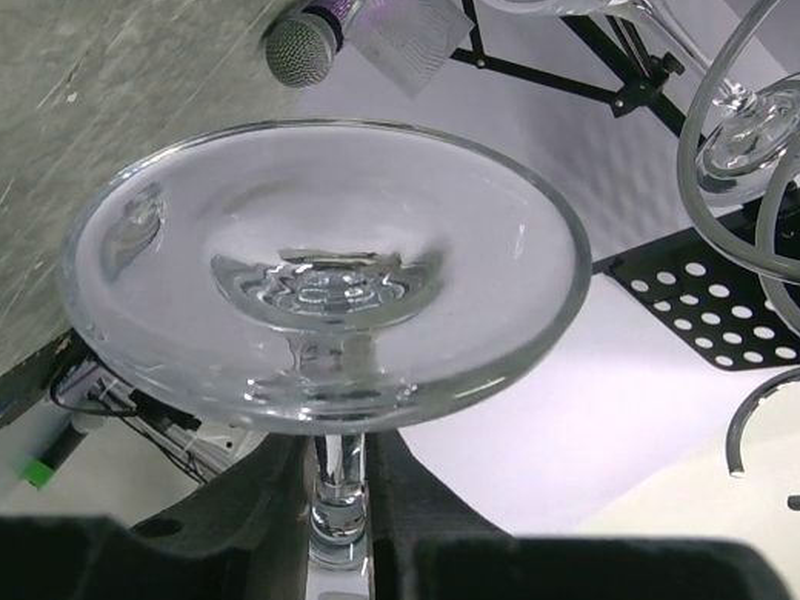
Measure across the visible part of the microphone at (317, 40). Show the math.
Actual size ≈ 4.3 cm
Opposite edges: (292, 11), (333, 58)
Size in the image = √((333 - 292)² + (58 - 11)²) = 62 px
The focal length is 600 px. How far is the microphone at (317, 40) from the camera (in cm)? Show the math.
Depth = focal length · actual size / size in the image = 600 · 4.3 / 62 = 41.6 cm
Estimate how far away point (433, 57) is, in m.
0.44
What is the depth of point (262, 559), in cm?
7.0
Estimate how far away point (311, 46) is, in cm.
43.5
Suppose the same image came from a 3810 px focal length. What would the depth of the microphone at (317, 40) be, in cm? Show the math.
Depth = focal length · actual size / size in the image = 3810 · 4.3 / 62 = 264.2 cm
